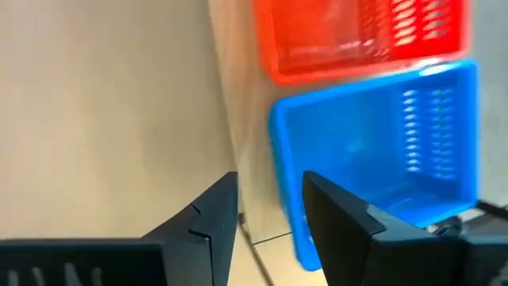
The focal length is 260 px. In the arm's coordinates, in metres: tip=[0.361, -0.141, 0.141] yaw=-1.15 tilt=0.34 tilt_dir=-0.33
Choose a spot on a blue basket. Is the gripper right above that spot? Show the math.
Blue basket: at (379, 132)
Where the gripper would land: (229, 146)
Gap right in the picture ≈ 0.159 m
Gap up in the picture ≈ 0.012 m
Picture right, in the arm's axes = (cos(yaw), sin(yaw)) = (cos(-1.15), sin(-1.15)) = (0.408, -0.913)
Picture up, in the arm's axes = (-sin(yaw), cos(yaw)) = (0.913, 0.408)
Move = gap right × picture right + gap up × picture up = 0.159 × (0.408, -0.913) + 0.012 × (0.913, 0.408) = (0.076, -0.140) m
Goal = tip + move = (0.361, -0.141) + (0.076, -0.140) = (0.437, -0.281) m
Distance to move = √(0.076² + (-0.140)²) = 0.159 m
Lined up (within 0.02 m)? 0.159 ≥ 0.02, so no
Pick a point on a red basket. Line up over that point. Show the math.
Red basket: at (330, 39)
Where the gripper would land: (229, 146)
Gap right in the picture ≈ 0.093 m
Gap up in the picture ≈ 0.101 m
Picture right, in the arm's axes = (cos(yaw), sin(yaw)) = (cos(-1.15), sin(-1.15)) = (0.408, -0.913)
Picture up, in the arm's axes = (-sin(yaw), cos(yaw)) = (0.913, 0.408)
Move = gap right × picture right + gap up × picture up = 0.093 × (0.408, -0.913) + 0.101 × (0.913, 0.408) = (0.130, -0.044) m
Goal = tip + move = (0.361, -0.141) + (0.130, -0.044) = (0.491, -0.185) m
Distance to move = √(0.130² + (-0.044)²) = 0.137 m
Lined up already (within 0.02 m)? 0.137 ≥ 0.02, so no
